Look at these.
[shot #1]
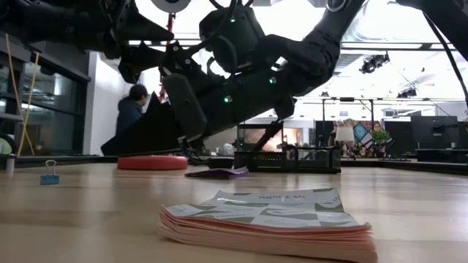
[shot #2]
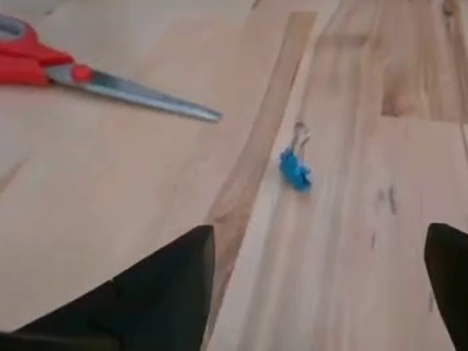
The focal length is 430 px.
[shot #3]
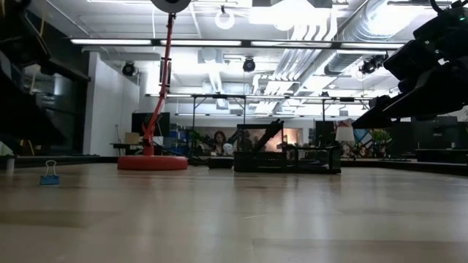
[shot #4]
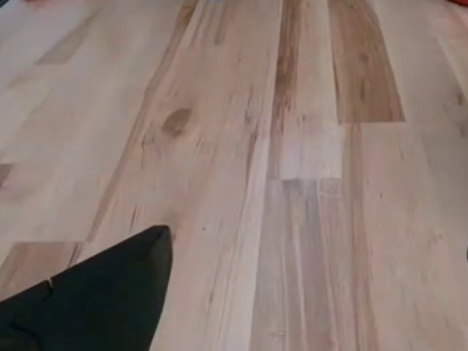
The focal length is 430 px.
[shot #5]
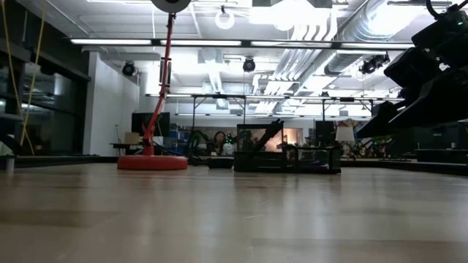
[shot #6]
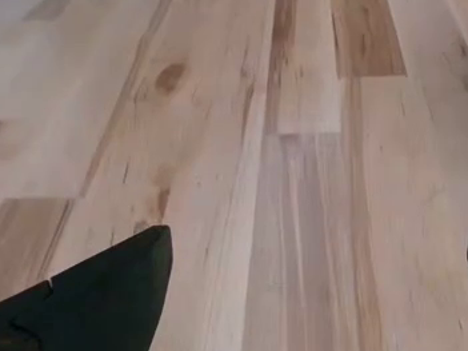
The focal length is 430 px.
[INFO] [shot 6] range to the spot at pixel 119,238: 209 mm
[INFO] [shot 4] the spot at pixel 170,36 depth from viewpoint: 395 mm
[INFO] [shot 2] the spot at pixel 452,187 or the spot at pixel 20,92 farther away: the spot at pixel 20,92
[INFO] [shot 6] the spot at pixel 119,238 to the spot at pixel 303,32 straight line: 192 mm
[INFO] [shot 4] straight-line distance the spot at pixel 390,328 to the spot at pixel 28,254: 183 mm
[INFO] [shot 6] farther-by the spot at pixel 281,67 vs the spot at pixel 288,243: 88 mm
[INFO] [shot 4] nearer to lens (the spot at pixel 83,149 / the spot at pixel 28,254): the spot at pixel 28,254
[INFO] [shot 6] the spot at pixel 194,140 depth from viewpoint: 246 mm
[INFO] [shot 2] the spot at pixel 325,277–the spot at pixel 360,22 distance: 170 mm
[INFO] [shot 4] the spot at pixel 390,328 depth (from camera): 175 mm
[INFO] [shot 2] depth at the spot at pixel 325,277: 138 mm
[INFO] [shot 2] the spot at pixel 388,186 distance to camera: 160 mm
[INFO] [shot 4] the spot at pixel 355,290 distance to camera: 190 mm
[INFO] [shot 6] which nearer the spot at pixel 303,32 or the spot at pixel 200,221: the spot at pixel 200,221
